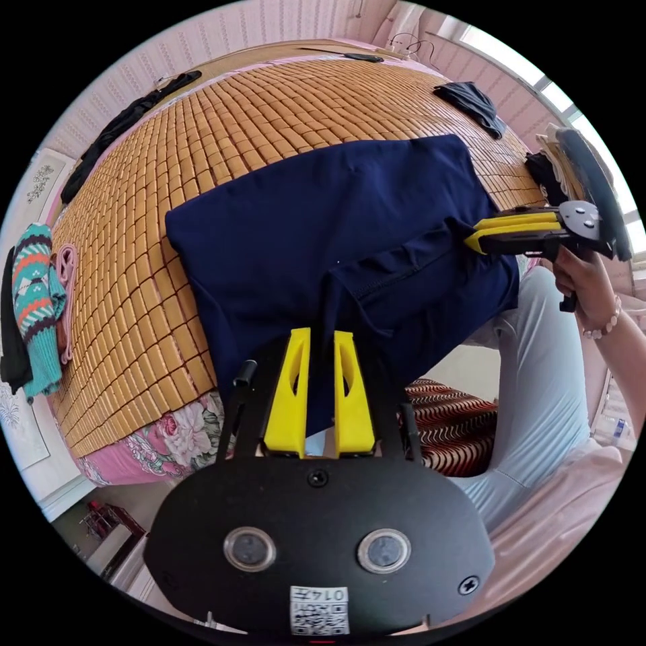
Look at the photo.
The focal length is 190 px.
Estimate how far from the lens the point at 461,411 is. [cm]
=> 41.8 centimeters
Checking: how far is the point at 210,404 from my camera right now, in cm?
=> 20.9 centimeters
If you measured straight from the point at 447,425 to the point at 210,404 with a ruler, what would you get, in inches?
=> 19.4 inches
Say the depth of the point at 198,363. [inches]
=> 8.2 inches
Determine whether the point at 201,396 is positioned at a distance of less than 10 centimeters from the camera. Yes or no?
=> no
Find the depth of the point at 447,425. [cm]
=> 37.0 centimeters
